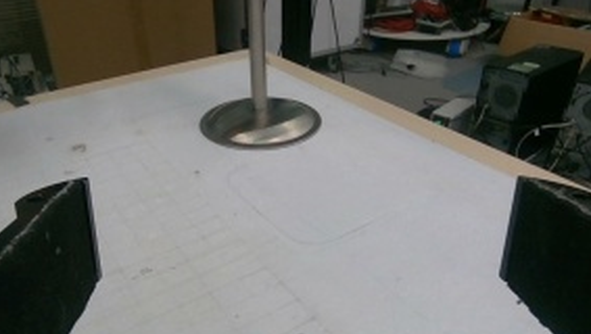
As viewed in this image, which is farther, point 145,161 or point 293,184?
point 145,161

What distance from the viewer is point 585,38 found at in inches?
89.15

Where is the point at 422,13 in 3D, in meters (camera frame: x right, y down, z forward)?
(0.796, -0.973, 2.994)

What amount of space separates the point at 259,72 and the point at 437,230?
10.51 inches

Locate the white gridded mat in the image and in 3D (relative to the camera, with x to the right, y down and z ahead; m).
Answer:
(268, 274), at (-0.021, 0.079, 0.332)

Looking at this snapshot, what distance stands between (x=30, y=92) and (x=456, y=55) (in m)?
2.428

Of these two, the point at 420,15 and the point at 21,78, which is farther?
the point at 420,15

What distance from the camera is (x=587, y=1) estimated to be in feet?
9.787

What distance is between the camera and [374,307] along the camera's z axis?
1.010ft

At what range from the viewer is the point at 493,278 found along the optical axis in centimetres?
33.5

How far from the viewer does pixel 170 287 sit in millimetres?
318

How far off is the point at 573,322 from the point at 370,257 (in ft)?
0.909

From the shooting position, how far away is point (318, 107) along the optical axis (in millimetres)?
600

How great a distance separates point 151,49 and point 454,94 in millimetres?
1509

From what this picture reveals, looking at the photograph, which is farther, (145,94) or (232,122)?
(145,94)

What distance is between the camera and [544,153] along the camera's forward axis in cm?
169.7

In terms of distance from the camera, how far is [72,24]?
167.2 centimetres

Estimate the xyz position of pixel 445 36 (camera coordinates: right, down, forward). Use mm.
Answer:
(896, -787, 2860)
